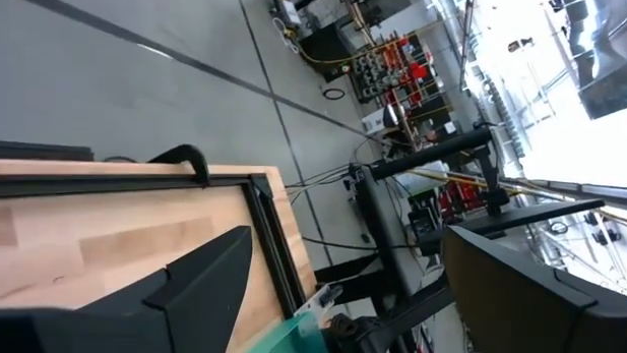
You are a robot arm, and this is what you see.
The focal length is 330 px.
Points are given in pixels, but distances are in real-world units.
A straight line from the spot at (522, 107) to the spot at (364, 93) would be 246cm long.
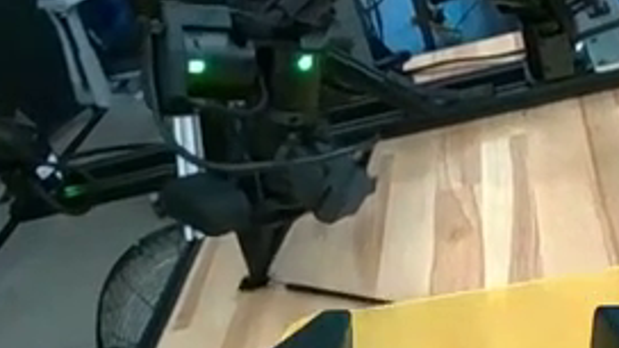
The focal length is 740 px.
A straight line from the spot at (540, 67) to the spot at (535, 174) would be 13cm long.
